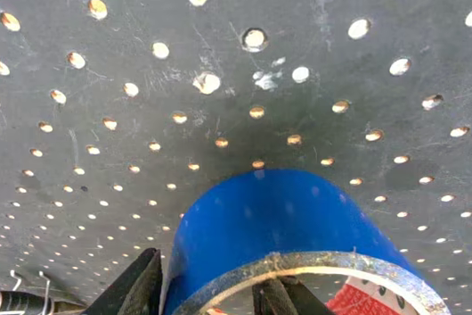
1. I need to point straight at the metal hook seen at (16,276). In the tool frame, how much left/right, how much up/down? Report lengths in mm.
169 millimetres left and 134 millimetres down
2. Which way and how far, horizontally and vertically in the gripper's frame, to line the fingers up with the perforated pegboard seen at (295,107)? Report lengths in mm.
27 millimetres right and 46 millimetres up
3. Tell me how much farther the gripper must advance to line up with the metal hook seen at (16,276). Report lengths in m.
0.100 metres
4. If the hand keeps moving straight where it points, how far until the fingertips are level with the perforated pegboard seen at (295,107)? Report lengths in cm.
1.6 centimetres
